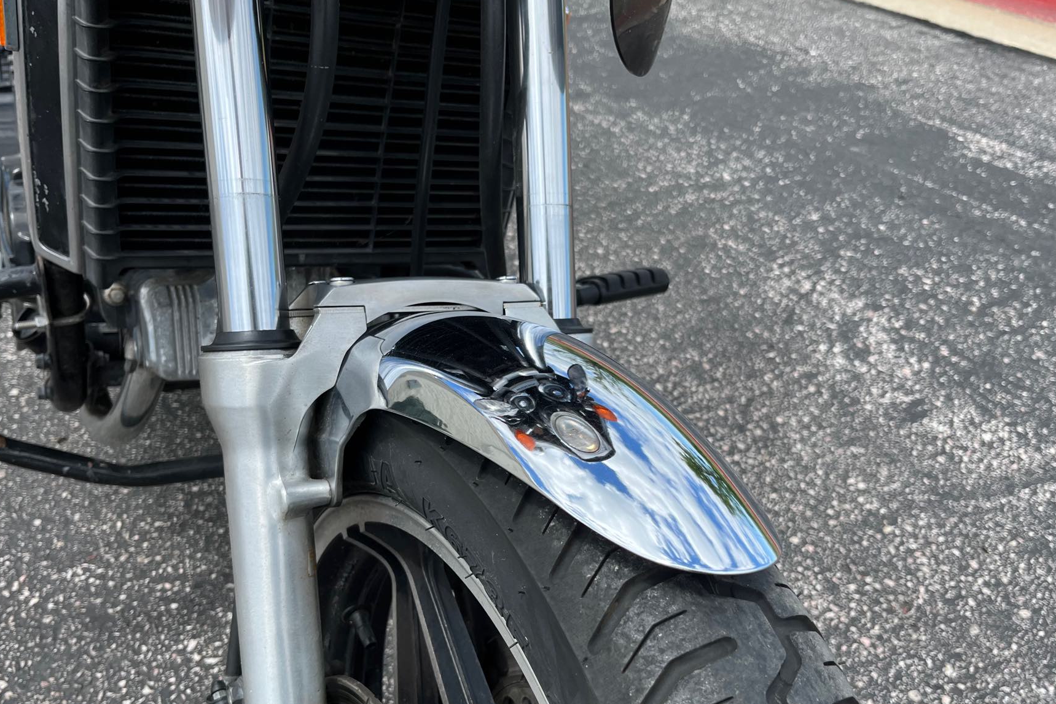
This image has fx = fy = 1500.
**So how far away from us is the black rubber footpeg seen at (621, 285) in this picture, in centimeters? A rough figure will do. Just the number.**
128

